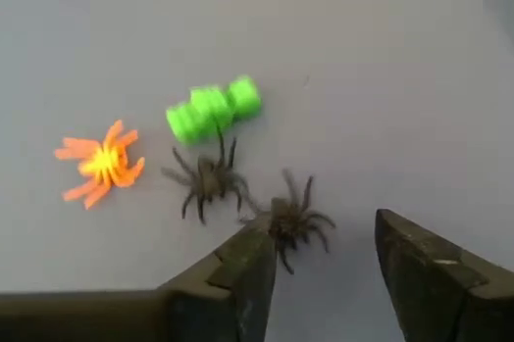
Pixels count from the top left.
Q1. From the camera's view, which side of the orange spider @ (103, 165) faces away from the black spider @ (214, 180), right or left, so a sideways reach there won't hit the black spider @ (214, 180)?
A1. Left.

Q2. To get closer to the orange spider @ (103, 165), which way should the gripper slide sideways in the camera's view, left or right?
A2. Left.

